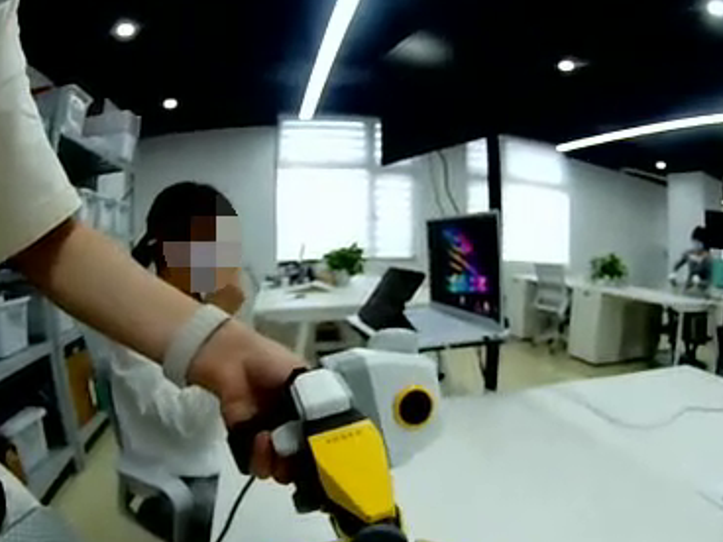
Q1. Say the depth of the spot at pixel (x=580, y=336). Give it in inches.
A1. Roughly 147.4 inches

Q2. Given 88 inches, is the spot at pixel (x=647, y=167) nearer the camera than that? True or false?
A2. False

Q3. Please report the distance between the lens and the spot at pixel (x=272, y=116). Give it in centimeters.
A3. Roughly 474.6 centimeters

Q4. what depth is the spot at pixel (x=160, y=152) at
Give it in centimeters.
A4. Roughly 451.0 centimeters

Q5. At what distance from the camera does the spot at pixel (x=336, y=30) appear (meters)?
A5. Roughly 2.616 meters

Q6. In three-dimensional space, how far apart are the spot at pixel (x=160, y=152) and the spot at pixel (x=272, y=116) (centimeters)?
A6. Roughly 140.7 centimeters

